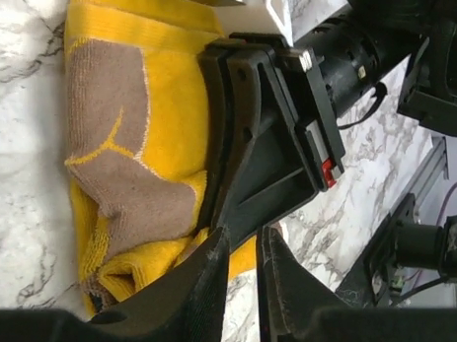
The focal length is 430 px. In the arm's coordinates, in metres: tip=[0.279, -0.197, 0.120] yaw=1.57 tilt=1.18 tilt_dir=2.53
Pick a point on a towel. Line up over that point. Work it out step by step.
Towel: at (138, 32)
Spot straight below the gripper: (92, 221)
Error right in the image: about 0.023 m
Error up in the image: about 0.093 m
Image right, in the arm's axes = (cos(yaw), sin(yaw)) = (cos(1.57), sin(1.57)) = (0.001, 1.000)
Image up, in the arm's axes = (-sin(yaw), cos(yaw)) = (-1.000, 0.001)
Move = error right * image right + error up * image up = 0.023 * (0.001, 1.000) + 0.093 * (-1.000, 0.001) = (-0.093, 0.023) m
New position = tip + move = (0.279, -0.197) + (-0.093, 0.023) = (0.186, -0.174) m
Distance to move = sqrt((-0.093)^2 + 0.023^2) = 0.096 m
Lined up before the move (within 0.02 m)? 0.096 >= 0.02, so no
